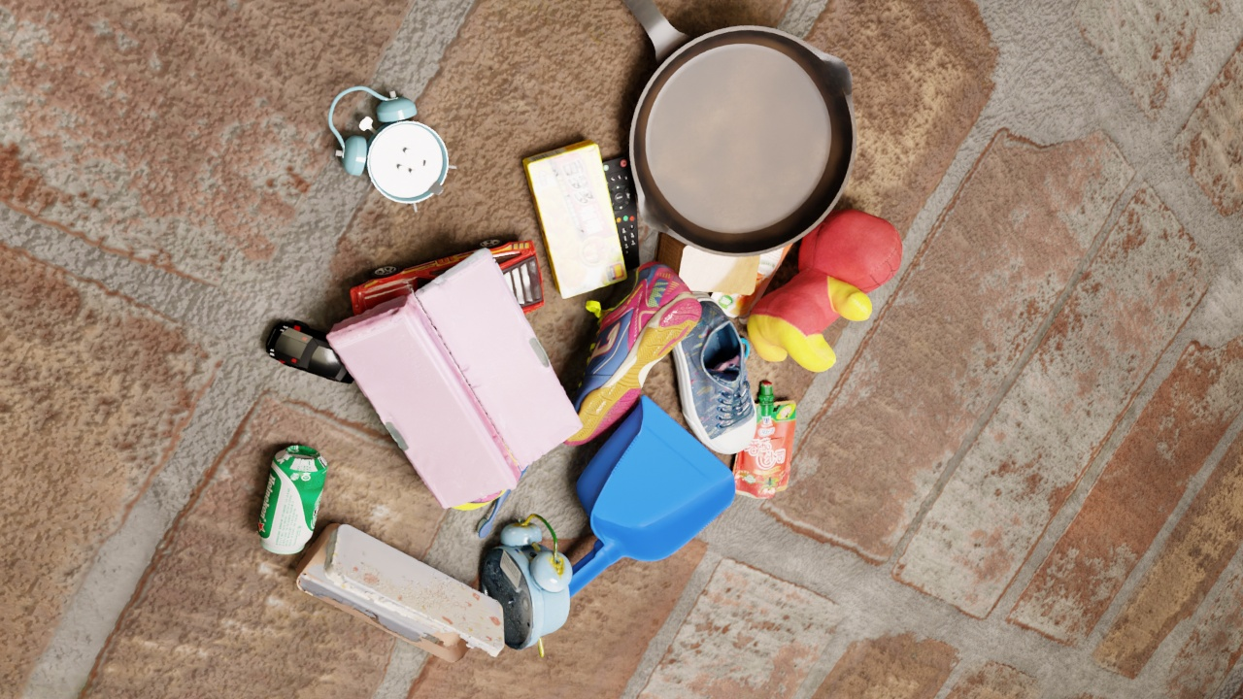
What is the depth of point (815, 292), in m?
0.985
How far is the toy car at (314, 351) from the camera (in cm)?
85.3
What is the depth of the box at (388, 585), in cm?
95.6
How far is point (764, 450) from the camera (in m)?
1.132
